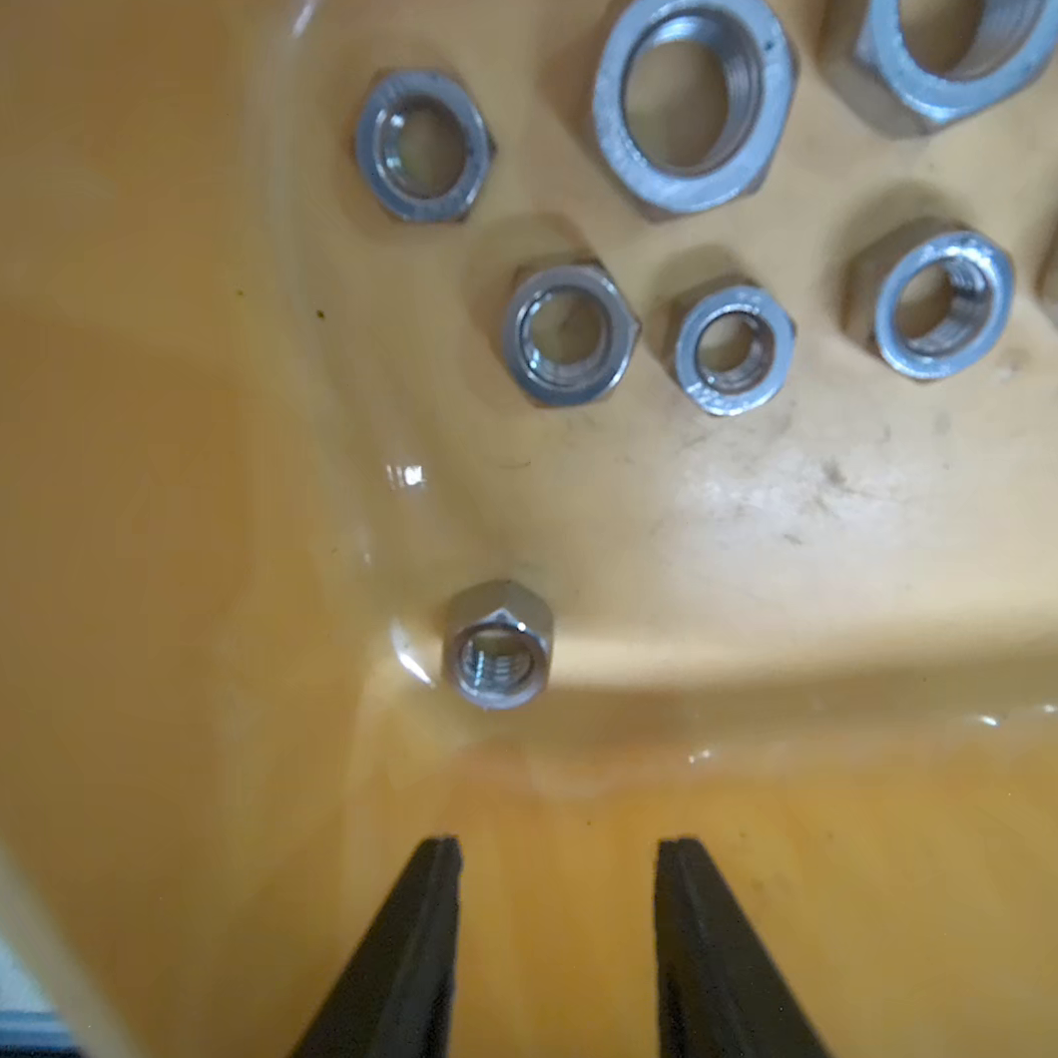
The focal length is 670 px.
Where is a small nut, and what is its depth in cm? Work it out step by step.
Location: (498, 649)
Opposite edges: (447, 639), (551, 650)
Apparent size = sqrt((551 - 447)^2 + (650 - 639)^2) = 105 px
Real size: about 2.0 cm
Distance from the camera = focal length * real size / apparent size = 670 * 2.0 / 105 = 12.8 cm
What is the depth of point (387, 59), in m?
0.101
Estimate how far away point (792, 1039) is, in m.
0.061
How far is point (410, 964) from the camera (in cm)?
7.2
